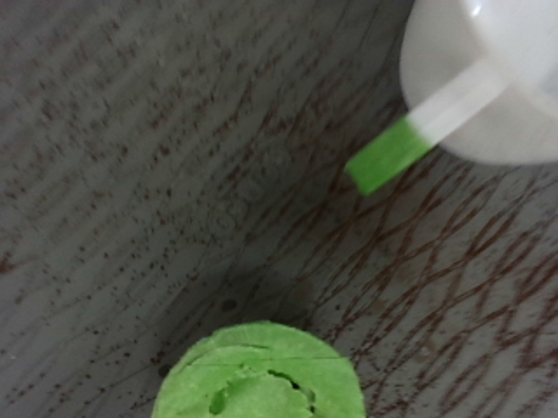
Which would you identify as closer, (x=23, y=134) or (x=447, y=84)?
(x=447, y=84)

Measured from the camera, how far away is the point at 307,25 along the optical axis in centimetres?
17.3

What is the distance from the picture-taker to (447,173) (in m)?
0.169

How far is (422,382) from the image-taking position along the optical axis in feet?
0.535

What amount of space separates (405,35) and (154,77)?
8.0cm

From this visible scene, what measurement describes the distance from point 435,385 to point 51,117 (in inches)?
5.74

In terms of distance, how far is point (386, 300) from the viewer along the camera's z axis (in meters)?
0.166

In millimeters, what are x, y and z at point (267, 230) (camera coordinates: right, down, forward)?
(-6, 7, 170)

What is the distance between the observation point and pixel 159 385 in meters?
0.166

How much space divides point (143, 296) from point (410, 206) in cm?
8.9

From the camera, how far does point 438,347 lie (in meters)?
0.164

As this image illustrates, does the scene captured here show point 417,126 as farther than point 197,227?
No

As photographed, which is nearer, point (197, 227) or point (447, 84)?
point (447, 84)

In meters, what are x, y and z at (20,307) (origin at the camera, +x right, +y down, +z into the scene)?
(-0.083, 0.031, 0.167)

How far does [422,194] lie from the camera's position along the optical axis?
0.553ft

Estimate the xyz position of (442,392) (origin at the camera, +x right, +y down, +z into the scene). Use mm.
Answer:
(47, 56, 163)

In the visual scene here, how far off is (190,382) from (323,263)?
0.058m

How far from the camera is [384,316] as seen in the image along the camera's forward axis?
0.165 m

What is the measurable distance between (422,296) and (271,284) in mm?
47

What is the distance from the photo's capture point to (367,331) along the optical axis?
0.165 m
